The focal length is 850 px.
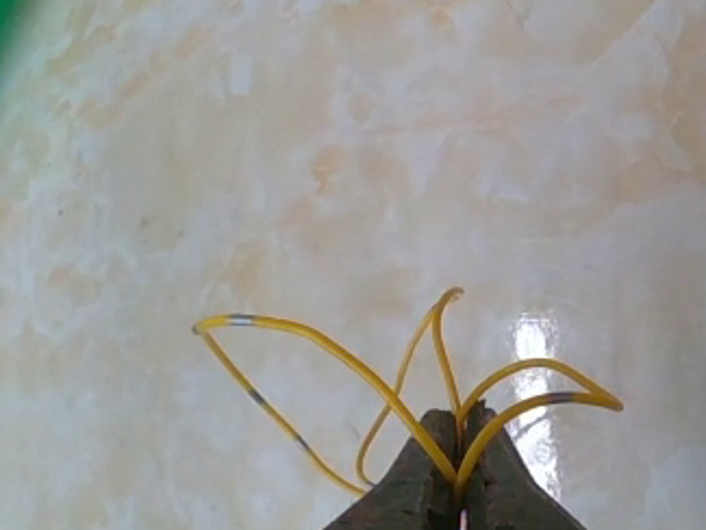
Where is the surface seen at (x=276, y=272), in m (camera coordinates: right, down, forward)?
(-0.024, 0.003, 0.290)

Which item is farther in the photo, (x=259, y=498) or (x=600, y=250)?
(x=259, y=498)

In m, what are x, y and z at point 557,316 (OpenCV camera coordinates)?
(0.053, 0.013, 0.217)

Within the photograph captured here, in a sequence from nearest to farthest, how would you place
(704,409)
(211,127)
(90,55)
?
(704,409) → (211,127) → (90,55)

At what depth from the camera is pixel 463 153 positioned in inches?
9.52

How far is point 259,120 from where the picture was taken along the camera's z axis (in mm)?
301

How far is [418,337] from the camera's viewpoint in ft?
0.813

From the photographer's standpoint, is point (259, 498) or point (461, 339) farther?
point (259, 498)

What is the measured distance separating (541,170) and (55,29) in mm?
257

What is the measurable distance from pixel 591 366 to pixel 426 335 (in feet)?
0.175

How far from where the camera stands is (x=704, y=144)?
19.4cm

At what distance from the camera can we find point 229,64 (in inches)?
12.35

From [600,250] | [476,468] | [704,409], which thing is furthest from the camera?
[600,250]

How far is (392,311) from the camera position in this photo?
0.255 metres

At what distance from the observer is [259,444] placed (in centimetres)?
29.0

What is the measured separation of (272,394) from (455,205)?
93 millimetres

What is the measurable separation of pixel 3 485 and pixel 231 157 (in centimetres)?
20.0

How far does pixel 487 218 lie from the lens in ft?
0.769

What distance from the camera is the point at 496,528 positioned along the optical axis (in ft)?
0.291

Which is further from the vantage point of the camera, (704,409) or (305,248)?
(305,248)

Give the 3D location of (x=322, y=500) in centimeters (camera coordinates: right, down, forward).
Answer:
(-0.9, 7.4, 26.9)

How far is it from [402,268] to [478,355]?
0.037 m

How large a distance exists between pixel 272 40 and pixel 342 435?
0.135 metres
